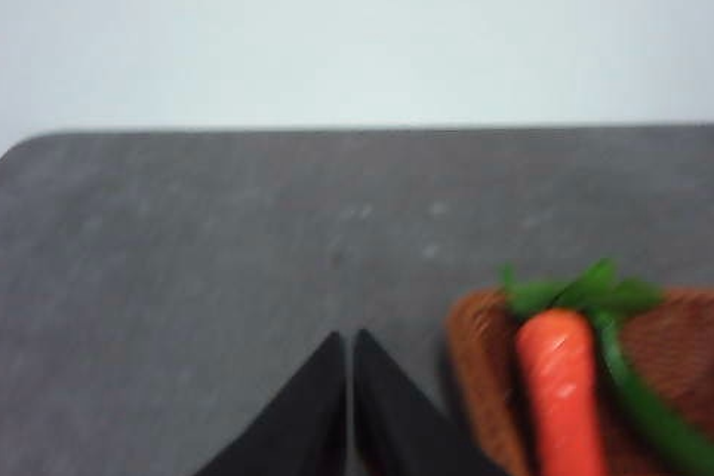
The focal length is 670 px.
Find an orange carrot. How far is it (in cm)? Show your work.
Location: (554, 341)
Edge pixels: (534, 425), (596, 419)
Apparent size = √((596 − 534)² + (425 − 419)²) = 62 px
Actual size ≈ 3.0 cm
Distance = focal length × actual size / apparent size = 670 × 3.0 / 62 = 32.4 cm
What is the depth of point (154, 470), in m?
0.36
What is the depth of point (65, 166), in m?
0.70
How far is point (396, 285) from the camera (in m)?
0.52
